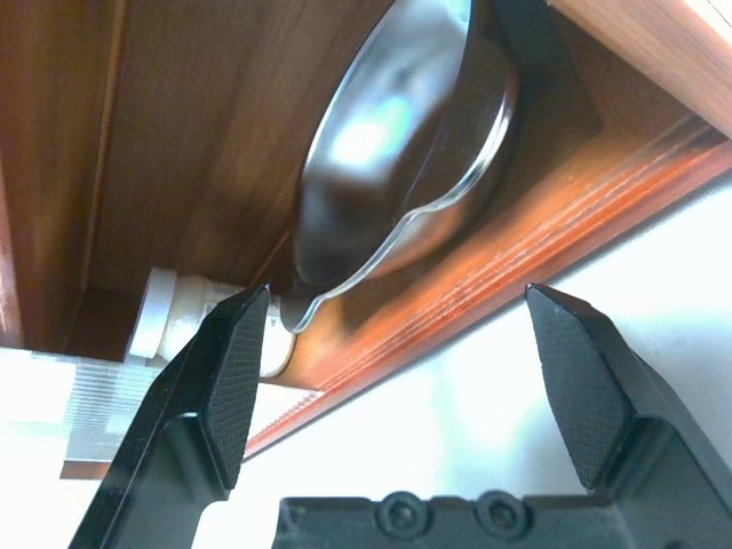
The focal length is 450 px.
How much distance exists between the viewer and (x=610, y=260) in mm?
122

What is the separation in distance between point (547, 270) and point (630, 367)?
66mm

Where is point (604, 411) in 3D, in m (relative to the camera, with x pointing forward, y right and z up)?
(0.074, 0.041, -0.023)

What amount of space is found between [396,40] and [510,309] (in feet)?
0.47

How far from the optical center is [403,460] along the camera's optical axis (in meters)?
0.18

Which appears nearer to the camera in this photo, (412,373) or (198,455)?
(198,455)

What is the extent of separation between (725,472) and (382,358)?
0.485ft

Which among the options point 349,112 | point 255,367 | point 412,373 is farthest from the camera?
point 349,112

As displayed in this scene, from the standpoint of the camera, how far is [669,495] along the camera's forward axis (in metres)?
0.07

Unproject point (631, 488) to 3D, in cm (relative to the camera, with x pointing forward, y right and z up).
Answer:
(7.1, 4.4, -3.5)

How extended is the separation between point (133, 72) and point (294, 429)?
8.95 inches

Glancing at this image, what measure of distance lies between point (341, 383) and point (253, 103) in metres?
0.18

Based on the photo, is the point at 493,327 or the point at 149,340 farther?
the point at 149,340

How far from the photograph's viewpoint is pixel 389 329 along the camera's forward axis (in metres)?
0.20

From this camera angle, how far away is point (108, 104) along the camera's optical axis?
25.6 centimetres

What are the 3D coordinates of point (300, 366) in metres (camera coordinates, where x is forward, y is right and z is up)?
(0.279, -0.037, -0.058)

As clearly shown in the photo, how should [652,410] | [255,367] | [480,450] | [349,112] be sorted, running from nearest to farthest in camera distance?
[652,410] → [255,367] → [480,450] → [349,112]

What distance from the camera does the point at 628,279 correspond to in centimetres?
11.8

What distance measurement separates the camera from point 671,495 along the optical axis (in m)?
0.07

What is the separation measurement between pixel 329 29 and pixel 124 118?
138 mm

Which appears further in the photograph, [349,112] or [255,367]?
[349,112]

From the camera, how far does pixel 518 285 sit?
14.3 cm

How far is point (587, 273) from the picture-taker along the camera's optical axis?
12.6 centimetres
